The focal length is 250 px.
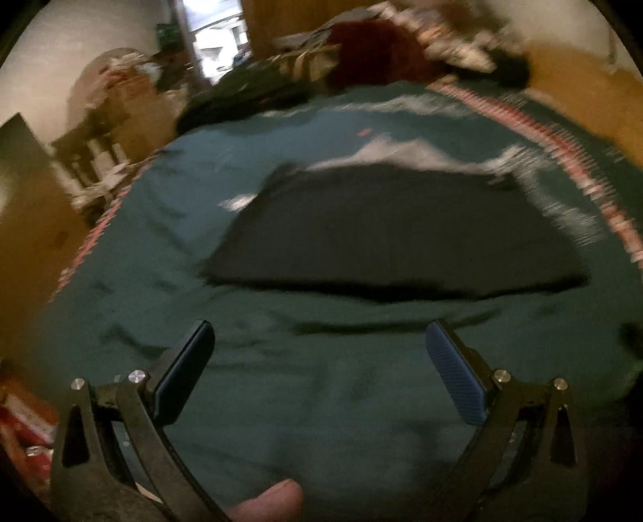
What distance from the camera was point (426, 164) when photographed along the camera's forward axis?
1.403 ft

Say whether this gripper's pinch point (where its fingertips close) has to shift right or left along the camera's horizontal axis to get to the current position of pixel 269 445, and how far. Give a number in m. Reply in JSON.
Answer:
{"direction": "left", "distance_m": 0.040}

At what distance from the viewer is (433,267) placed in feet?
0.826

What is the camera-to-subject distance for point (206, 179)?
473mm

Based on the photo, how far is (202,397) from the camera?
7.57 inches

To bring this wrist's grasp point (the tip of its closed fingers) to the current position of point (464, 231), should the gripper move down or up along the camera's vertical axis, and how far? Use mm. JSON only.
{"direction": "up", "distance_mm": 67}

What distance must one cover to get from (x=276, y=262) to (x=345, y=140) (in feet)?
1.313

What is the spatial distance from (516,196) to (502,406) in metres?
0.438

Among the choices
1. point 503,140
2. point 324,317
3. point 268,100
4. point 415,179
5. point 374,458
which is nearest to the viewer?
point 374,458

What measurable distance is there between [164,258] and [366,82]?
145.1 cm

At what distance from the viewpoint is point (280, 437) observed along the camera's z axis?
0.166 m

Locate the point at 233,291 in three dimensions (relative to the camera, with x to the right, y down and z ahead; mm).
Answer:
(-94, 39, 267)

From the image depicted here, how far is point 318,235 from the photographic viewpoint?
0.298 meters

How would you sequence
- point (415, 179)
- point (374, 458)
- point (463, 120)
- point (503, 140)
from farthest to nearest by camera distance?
point (463, 120) > point (503, 140) > point (415, 179) > point (374, 458)

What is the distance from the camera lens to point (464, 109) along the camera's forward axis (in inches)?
26.19

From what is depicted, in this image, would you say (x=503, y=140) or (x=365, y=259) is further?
(x=503, y=140)

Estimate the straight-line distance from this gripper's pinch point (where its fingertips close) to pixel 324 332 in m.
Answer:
0.113

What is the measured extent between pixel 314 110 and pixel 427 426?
90.8cm

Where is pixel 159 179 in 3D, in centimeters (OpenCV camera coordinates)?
(-39.8, -19.5, 51.3)

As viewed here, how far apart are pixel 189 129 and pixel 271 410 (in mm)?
1101

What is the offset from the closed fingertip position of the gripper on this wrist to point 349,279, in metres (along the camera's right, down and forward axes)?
(0.032, -0.012, 0.114)

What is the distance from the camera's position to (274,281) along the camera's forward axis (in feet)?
0.846

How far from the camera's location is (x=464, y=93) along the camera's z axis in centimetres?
84.1

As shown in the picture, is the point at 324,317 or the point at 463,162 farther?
the point at 463,162

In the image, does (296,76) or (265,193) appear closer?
(265,193)

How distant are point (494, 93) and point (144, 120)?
6.566 ft

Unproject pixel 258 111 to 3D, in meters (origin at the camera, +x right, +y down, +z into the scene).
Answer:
(-0.226, -0.556, 0.813)
